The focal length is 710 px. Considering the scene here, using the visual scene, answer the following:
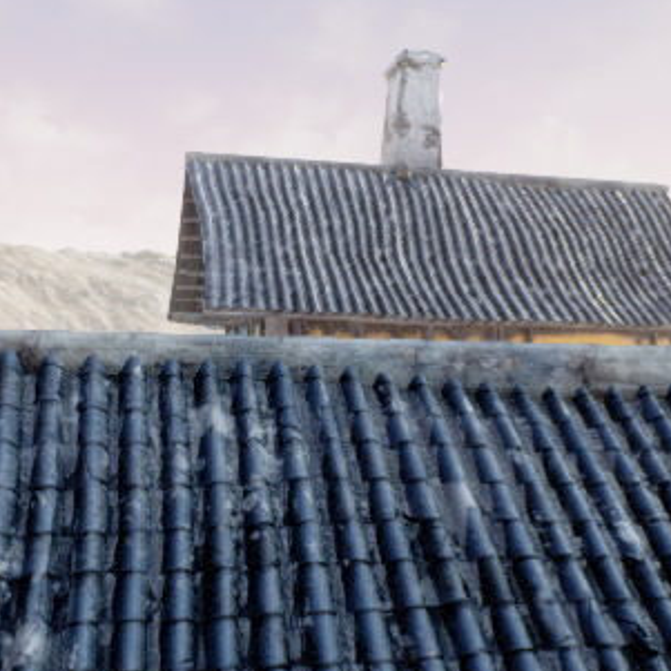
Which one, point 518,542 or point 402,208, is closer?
point 518,542

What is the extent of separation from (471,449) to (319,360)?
0.85 m

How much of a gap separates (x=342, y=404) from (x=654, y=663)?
1673mm

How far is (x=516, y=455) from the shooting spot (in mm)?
3628

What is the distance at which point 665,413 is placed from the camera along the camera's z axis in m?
4.18

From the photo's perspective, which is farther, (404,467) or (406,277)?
(406,277)

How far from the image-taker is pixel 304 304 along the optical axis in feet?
38.0

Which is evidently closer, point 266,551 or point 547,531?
point 266,551

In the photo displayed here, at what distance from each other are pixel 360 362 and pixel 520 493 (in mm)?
976

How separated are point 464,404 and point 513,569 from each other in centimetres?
85

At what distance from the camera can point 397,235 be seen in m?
13.6

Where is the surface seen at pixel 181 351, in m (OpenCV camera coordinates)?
(-0.76, 0.08, 3.39)

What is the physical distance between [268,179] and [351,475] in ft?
36.1

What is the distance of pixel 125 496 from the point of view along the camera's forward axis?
2874mm

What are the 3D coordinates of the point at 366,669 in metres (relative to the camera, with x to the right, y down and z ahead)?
(0.11, 1.31, 2.76)

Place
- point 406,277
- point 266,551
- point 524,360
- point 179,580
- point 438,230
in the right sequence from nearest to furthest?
point 179,580 → point 266,551 → point 524,360 → point 406,277 → point 438,230

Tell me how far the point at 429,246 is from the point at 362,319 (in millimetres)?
2476

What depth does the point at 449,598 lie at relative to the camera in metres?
3.02

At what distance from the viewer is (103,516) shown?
2799 millimetres

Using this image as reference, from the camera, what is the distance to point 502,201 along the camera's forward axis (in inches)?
593

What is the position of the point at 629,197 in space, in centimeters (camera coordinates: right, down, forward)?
(588, -277, 1627)

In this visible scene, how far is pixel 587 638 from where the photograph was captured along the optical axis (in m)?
3.12

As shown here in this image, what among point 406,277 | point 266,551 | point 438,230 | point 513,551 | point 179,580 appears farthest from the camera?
point 438,230
